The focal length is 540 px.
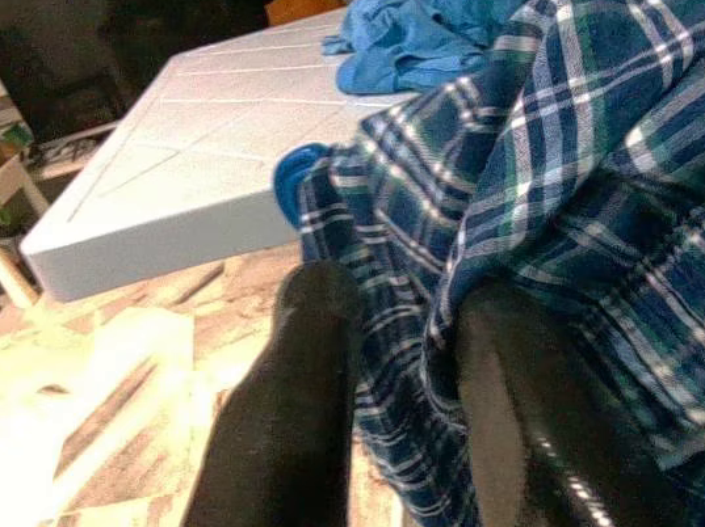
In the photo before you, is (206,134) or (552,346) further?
(206,134)

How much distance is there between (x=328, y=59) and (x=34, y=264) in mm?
405

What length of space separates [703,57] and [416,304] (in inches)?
2.63

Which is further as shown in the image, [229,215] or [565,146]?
[229,215]

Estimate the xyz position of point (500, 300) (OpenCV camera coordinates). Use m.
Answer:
(0.024, 0.006, 0.084)

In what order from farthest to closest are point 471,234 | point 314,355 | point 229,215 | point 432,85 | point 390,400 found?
point 432,85
point 229,215
point 390,400
point 471,234
point 314,355

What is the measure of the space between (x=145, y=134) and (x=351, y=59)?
0.227m

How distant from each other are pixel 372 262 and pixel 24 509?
1.320 metres

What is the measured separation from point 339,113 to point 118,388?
1179 millimetres

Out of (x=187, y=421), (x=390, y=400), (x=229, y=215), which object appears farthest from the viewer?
(x=187, y=421)

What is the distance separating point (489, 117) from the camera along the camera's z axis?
3.71 inches

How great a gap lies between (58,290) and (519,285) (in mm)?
358

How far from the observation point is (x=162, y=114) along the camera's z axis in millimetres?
601

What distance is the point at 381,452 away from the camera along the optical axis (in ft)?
0.398

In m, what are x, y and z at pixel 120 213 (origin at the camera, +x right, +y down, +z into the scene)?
(-0.161, -0.035, 0.370)

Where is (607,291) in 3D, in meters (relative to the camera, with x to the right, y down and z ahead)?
(0.044, 0.005, 0.090)

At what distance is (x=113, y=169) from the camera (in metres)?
0.461

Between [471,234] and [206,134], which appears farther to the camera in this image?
[206,134]

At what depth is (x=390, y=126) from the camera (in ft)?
0.376

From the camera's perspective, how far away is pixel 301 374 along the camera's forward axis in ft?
0.217

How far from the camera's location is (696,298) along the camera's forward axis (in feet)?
0.260

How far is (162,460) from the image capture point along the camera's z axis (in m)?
1.132

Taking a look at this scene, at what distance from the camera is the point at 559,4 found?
0.084 m
